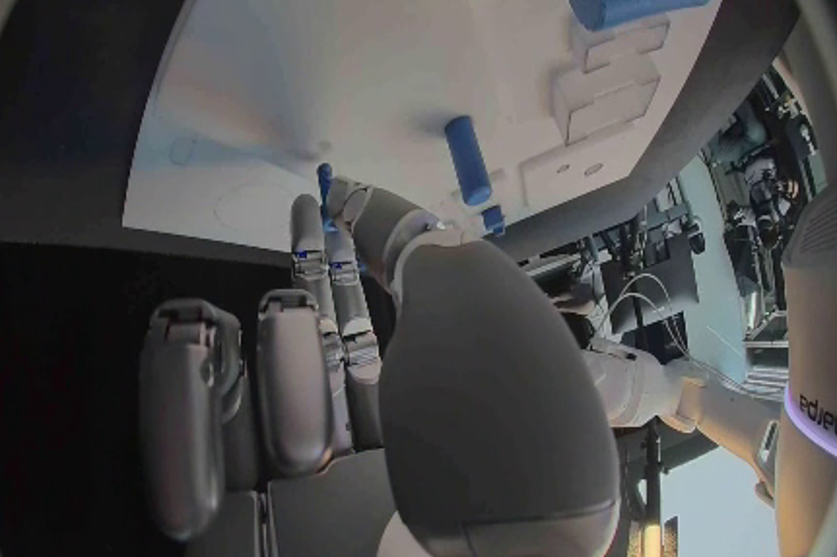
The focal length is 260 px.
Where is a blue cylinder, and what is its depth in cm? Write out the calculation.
Position in the image: (465, 148)
Edge pixels: (456, 117), (480, 203)
Span in pixels = √((480 − 456)² + (203 − 117)²) = 89 px
True span ≈ 4.3 cm
Distance = focal length × true span ÷ span in pixels = 260 × 4.3 ÷ 89 = 12.6 cm
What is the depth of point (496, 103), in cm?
13.4
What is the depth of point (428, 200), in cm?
23.3
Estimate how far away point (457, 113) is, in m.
0.14
